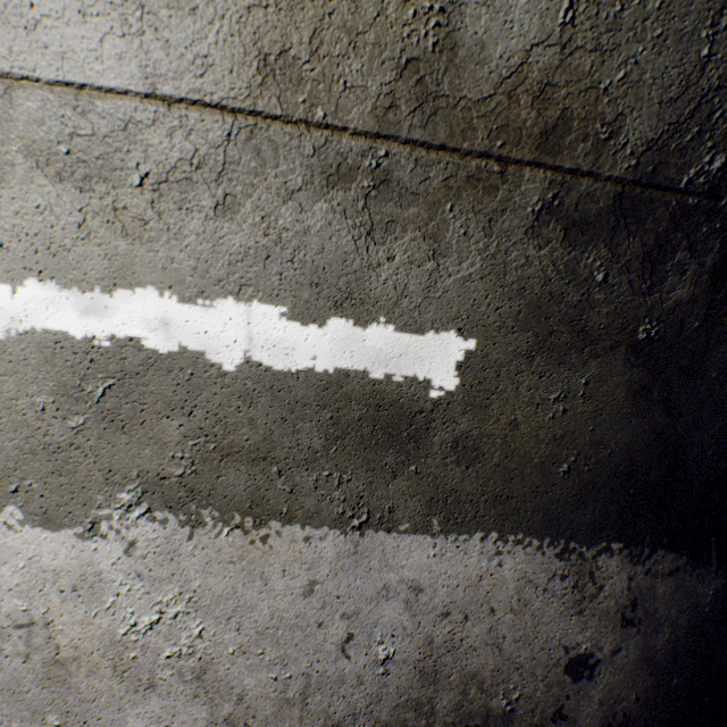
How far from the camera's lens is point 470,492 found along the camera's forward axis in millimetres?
933

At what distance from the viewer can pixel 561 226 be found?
2.77ft

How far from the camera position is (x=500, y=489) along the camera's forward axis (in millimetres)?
938

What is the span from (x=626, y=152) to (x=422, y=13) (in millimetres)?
527

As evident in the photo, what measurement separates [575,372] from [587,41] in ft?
2.29

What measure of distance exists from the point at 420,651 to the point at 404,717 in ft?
0.62

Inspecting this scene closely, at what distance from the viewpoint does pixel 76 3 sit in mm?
688

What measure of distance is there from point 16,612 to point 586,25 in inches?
71.9

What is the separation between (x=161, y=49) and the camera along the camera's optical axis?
2.33 feet

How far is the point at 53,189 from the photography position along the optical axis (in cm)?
78

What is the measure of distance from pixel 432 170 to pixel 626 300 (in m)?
0.57

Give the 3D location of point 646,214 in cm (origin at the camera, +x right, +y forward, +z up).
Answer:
(66, 85, 35)

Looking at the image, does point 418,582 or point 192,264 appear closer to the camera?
point 192,264

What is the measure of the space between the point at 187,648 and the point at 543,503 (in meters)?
0.97

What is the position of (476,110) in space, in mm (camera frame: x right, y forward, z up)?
(239, 768, 534)

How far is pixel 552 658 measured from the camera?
1.00m

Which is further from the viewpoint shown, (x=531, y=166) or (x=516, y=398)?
(x=516, y=398)

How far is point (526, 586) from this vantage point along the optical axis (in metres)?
0.97

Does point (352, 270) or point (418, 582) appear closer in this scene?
point (352, 270)

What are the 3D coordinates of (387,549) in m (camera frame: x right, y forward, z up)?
(0.06, 0.93, -0.48)

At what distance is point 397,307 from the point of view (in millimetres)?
854
